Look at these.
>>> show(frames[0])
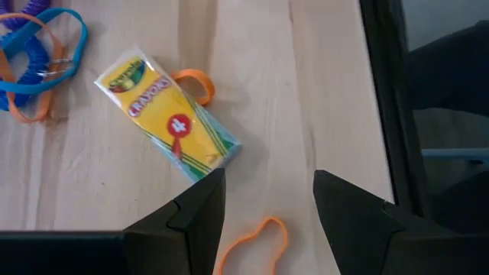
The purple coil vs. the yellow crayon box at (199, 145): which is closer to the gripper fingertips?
The yellow crayon box

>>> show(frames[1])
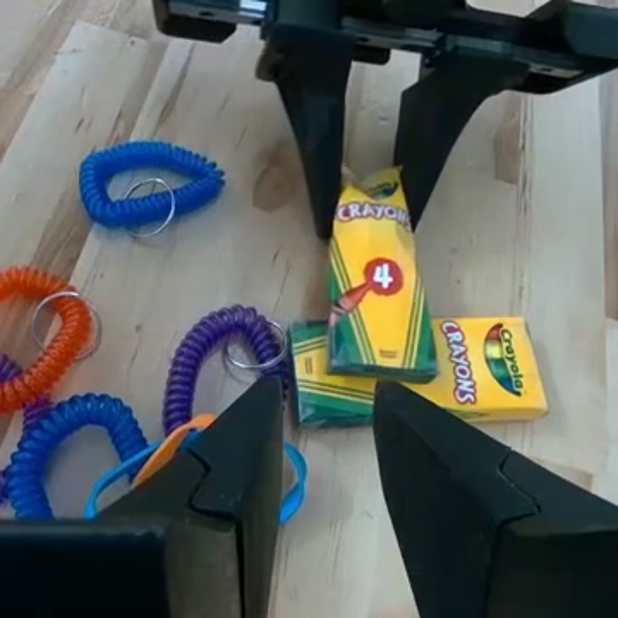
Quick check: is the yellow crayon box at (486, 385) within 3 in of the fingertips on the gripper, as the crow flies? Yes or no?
No

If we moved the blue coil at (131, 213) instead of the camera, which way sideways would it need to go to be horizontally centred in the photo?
Right

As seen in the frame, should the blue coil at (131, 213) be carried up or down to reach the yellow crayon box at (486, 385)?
Down

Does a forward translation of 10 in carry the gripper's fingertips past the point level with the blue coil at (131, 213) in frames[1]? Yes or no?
Yes

